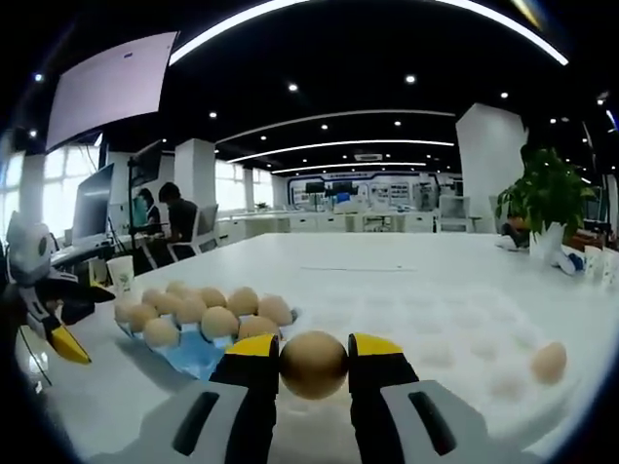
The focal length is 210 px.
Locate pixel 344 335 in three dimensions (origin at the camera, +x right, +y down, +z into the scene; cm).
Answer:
(3.4, 10.1, 18.1)

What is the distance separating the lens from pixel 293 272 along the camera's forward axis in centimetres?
48.7

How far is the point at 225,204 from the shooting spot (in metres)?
5.270

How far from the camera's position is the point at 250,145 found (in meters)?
5.158

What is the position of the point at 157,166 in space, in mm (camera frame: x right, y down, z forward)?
(-1239, -549, 1280)

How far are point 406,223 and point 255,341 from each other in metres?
2.780

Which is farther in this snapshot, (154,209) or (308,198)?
(308,198)

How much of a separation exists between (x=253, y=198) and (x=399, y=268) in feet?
18.177

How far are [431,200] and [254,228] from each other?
298.7 centimetres

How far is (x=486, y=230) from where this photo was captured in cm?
216.9

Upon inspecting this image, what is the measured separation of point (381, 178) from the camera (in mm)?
5212

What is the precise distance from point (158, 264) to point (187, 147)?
3138mm

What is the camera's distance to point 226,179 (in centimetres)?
529.0

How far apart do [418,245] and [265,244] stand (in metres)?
0.615

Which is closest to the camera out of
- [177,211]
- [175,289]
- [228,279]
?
[175,289]

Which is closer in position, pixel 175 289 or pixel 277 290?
pixel 175 289

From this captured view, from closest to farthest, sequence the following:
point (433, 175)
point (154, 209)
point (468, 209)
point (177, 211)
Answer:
point (177, 211)
point (154, 209)
point (468, 209)
point (433, 175)

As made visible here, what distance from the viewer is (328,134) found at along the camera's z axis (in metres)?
4.815

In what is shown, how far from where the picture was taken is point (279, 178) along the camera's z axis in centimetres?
572.1

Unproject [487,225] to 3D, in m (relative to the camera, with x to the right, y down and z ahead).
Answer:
(2.587, -0.124, 2.158)

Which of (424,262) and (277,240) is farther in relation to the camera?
(277,240)

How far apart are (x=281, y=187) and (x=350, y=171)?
6.525ft

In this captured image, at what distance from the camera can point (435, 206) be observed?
2.862 meters
